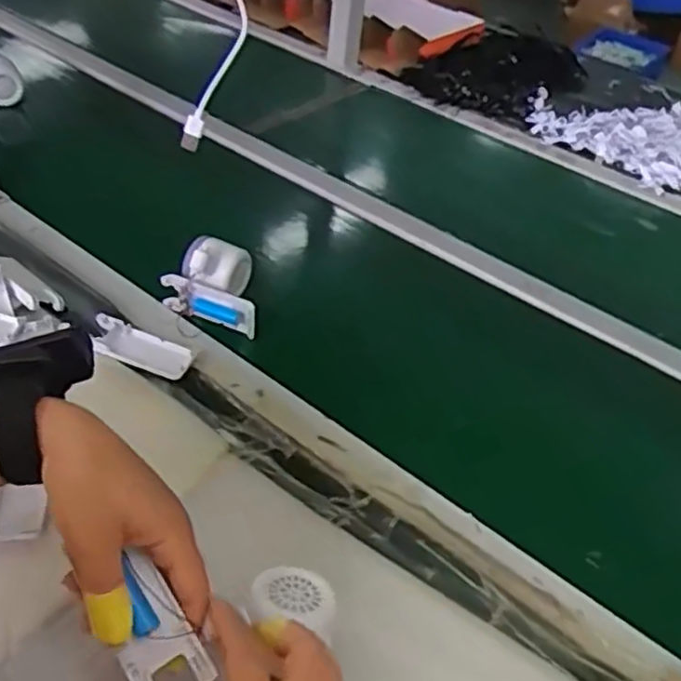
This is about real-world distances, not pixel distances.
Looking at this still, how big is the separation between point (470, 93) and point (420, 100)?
0.106 m

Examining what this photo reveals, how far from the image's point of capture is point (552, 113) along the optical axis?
1.153 meters

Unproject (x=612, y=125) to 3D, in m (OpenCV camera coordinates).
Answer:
(0.409, -0.323, 1.094)

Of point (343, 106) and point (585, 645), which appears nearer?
point (585, 645)

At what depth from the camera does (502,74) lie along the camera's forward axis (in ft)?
4.206

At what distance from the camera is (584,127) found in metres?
1.117

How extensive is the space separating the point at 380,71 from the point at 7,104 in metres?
0.601

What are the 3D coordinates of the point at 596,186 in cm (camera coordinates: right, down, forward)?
(36.6, -22.0, 104.0)

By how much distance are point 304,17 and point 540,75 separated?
17.67 inches

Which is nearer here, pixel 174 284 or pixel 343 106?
pixel 174 284

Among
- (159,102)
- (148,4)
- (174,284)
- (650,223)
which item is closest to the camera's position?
(174,284)

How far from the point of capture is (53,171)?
116.5 centimetres

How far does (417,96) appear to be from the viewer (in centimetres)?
117.3

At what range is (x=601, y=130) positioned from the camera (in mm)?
1096

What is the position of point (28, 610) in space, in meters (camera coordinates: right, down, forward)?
(-0.223, 0.193, 0.509)

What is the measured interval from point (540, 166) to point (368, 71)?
1.167ft

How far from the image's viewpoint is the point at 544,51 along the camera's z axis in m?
1.325

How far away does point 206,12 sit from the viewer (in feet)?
4.921

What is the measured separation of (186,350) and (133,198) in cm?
66.7

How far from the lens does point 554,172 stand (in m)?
1.047

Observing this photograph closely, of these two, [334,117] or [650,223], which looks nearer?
[650,223]

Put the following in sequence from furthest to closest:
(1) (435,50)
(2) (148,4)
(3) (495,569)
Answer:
(2) (148,4)
(1) (435,50)
(3) (495,569)

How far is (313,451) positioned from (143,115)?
2.450 feet
